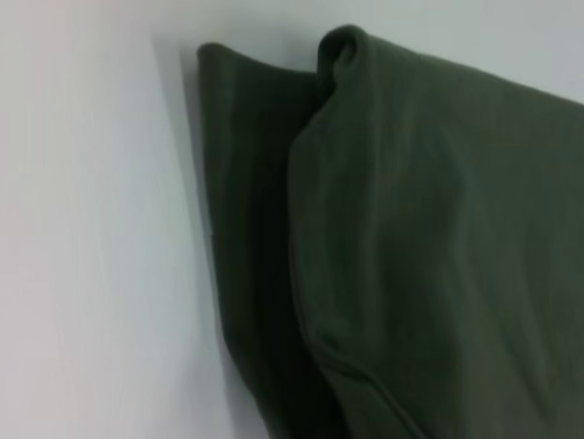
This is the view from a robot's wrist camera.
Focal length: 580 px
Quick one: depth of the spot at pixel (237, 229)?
20.9 cm

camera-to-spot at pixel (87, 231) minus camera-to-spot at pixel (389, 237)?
-4.8 cm

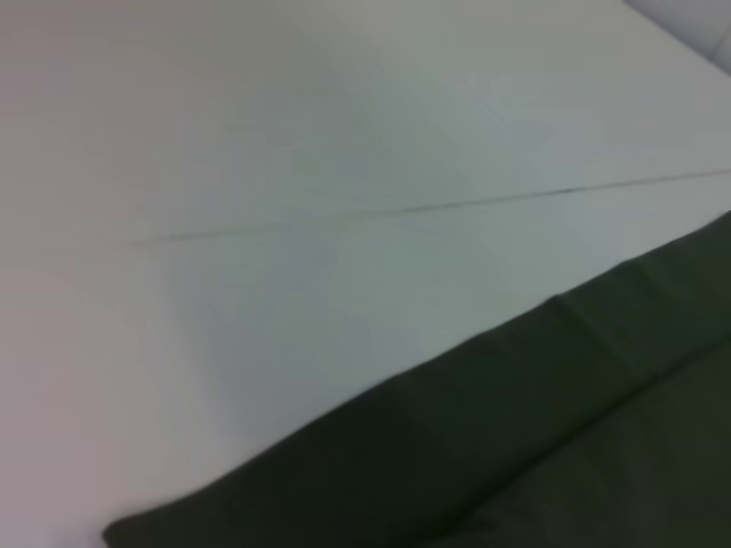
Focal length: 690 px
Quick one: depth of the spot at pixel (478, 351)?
33.5 cm

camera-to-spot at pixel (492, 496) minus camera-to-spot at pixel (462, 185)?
-17.0 cm

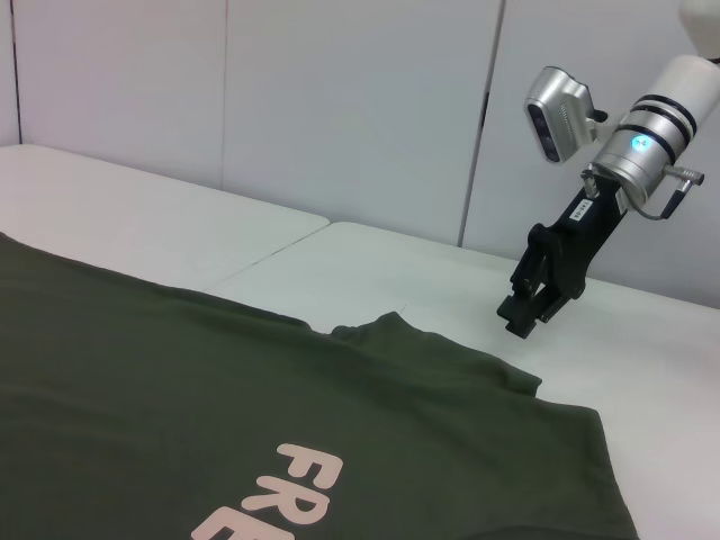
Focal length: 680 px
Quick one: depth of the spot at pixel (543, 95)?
58.8 cm

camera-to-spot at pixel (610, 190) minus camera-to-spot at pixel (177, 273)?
-15.4 cm

